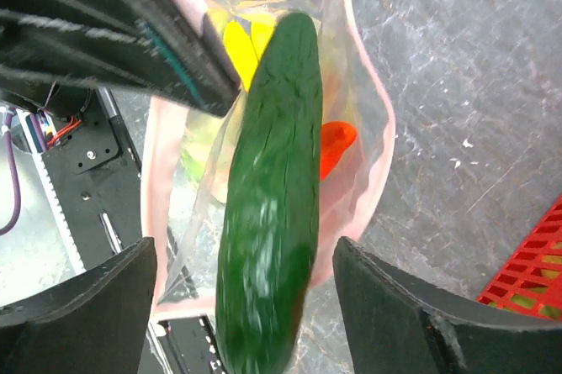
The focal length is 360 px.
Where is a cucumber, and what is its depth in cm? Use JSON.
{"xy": [269, 235], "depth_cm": 13.7}
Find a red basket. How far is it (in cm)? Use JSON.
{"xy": [548, 285], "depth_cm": 28.1}
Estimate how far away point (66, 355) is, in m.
0.07
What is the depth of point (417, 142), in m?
0.41
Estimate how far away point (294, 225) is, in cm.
14.0
